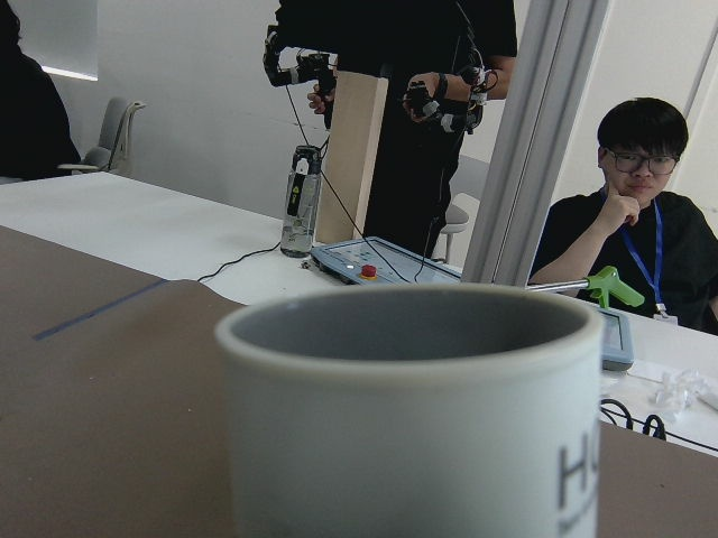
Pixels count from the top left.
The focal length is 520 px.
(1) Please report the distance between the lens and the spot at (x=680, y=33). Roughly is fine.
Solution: about 78 inches
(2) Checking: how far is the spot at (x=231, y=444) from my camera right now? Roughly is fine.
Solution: about 4 inches
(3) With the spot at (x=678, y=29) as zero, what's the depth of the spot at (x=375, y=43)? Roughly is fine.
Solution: about -35 inches
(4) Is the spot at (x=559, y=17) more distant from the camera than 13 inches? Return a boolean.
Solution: true
